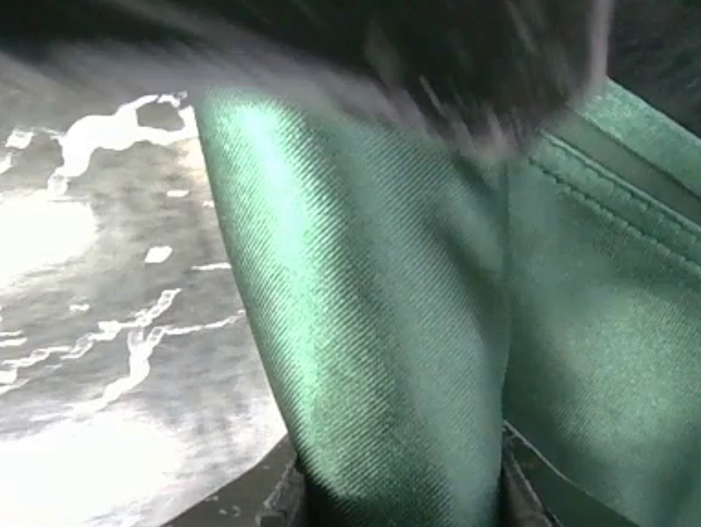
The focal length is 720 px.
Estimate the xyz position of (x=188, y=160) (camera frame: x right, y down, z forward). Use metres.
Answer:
(-0.036, -0.023, 0.169)

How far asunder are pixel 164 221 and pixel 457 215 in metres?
0.081

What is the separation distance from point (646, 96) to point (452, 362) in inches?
2.60

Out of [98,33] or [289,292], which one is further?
[289,292]

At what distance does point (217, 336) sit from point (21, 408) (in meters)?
0.062

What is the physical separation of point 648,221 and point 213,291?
0.314 ft

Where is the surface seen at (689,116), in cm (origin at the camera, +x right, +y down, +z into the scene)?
(6.3, -2.7, 13.2)

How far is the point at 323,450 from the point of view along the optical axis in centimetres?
10.9

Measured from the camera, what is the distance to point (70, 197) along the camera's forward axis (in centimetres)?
18.1

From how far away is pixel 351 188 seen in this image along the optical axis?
0.366 ft

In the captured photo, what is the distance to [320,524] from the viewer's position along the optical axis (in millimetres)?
107

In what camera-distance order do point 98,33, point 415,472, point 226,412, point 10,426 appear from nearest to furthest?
point 98,33
point 415,472
point 226,412
point 10,426

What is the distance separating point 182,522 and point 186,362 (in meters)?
0.085

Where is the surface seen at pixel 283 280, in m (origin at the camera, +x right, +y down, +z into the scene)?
(-0.010, 0.003, 0.113)

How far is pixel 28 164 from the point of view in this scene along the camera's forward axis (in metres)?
0.184

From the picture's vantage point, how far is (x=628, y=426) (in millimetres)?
136

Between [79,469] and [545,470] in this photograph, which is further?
[79,469]

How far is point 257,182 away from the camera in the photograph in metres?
0.116

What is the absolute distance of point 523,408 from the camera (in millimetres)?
143

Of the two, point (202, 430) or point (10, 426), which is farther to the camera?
point (10, 426)

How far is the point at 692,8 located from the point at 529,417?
0.083 m

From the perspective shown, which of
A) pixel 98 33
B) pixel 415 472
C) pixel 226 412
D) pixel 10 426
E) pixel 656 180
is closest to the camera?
pixel 98 33

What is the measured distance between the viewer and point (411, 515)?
0.104 m
